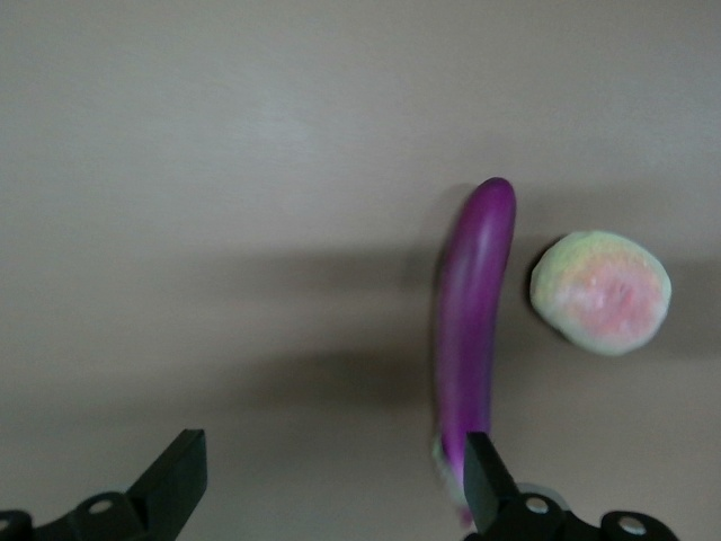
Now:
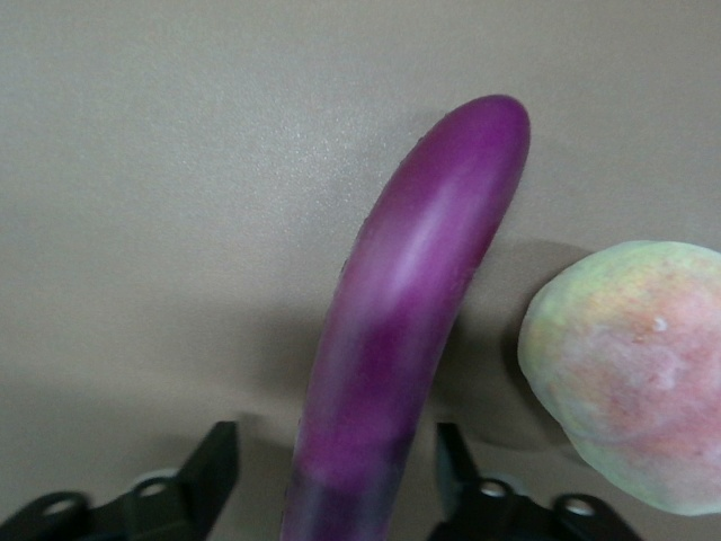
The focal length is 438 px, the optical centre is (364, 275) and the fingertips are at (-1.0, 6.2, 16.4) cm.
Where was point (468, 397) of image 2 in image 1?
[509, 330]
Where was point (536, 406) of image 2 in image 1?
[546, 326]
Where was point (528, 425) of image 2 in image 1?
[543, 334]
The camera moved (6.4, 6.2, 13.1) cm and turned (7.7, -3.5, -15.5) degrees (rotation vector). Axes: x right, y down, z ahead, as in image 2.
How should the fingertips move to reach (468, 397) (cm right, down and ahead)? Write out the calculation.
Match in image 1: (509, 330)
Lens distortion: small
Without the rotation = (509, 330) rotated by (-7.7, 3.5, 15.5) degrees = (515, 435)
Parallax in x = 515 - 468 = 47 px
Pixels from centre = 515 - 364 = 151 px
Depth = (focal length · move right - pixels from centre · move ahead) / parallax = (438 · 6.4 - 151 · 13.1) / 47 = (2803.2 - 1978.1) / 47 = 825.1 / 47 = 17.6 cm
Right of the camera = (x - centre x) · depth / focal length = (468 - 364) · 17.6 / 438 = 4.2 cm
Down from the camera = (y - centre y) · depth / focal length = (397 - 275) · 17.6 / 438 = 4.9 cm
Offset = (right, down, depth) - fingertips = (4.2, 4.9, 17.6) - (-1.0, 6.2, 16.4) = (5.2, -1.3, 1.2) cm
If I closed now, would that point be between the fingertips? no
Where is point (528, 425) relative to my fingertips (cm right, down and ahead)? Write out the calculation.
Match in image 1: (543, 334)
Lens distortion: small, but the parallax is too slight for a reliable depth
Depth by eye ≈ 16.8 cm
Right of the camera = (x - centre x) · depth / focal length = (528 - 364) · 16.8 / 438 = 6.3 cm
Down from the camera = (y - centre y) · depth / focal length = (425 - 275) · 16.8 / 438 = 5.8 cm
Offset = (right, down, depth) - fingertips = (6.3, 5.8, 16.8) - (-1.0, 6.2, 16.4) = (7.3, -0.4, 0.4) cm
If I closed now, would that point be between the fingertips? no
